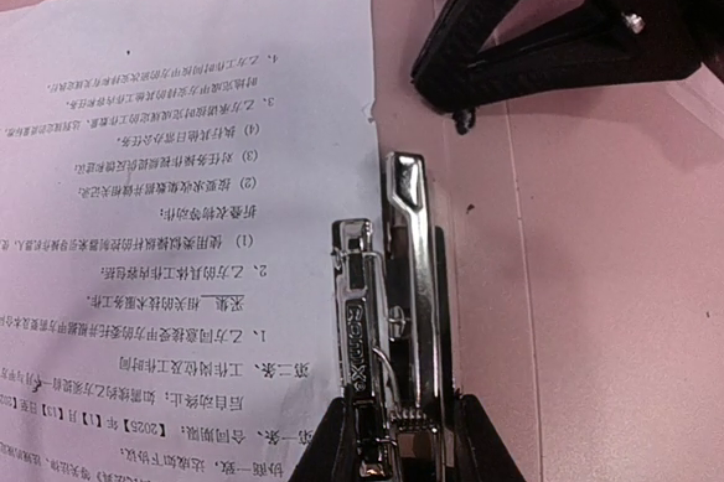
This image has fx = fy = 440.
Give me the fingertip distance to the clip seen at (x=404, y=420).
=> 5 mm
